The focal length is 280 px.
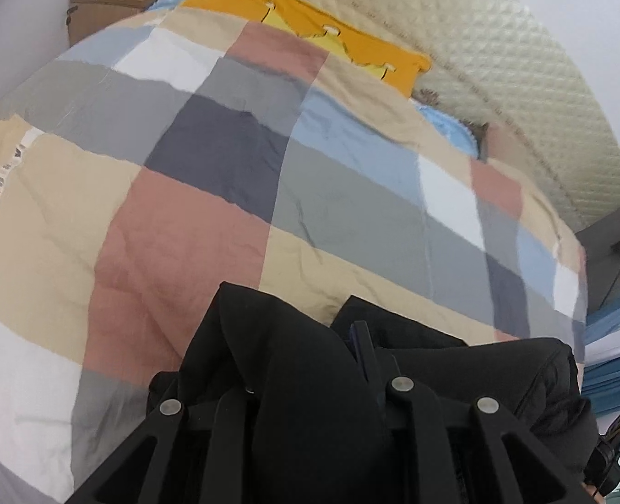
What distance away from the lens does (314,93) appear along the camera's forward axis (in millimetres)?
462

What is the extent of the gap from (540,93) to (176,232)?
1040 millimetres

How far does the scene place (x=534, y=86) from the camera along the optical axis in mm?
559

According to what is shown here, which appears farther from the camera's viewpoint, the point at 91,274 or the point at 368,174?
the point at 368,174

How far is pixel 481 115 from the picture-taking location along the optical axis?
719 millimetres

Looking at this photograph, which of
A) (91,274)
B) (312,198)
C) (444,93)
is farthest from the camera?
(444,93)

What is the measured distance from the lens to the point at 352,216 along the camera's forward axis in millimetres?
394

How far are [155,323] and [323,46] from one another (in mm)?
562

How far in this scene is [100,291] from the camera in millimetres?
216

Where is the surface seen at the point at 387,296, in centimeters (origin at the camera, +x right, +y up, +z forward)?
(10.3, -5.9, 36.4)

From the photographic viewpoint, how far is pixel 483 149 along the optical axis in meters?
0.697

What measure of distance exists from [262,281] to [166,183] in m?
0.162

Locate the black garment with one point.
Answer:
(314,374)

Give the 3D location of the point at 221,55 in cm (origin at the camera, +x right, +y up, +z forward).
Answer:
(-16.9, 36.2, 41.0)

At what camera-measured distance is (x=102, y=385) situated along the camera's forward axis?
18.7 cm

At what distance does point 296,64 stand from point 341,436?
0.561 m

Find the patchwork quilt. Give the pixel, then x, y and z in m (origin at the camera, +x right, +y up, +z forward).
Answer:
(204, 195), at (-0.125, 0.066, 0.312)

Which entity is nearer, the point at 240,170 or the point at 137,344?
the point at 137,344

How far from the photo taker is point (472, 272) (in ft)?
1.547
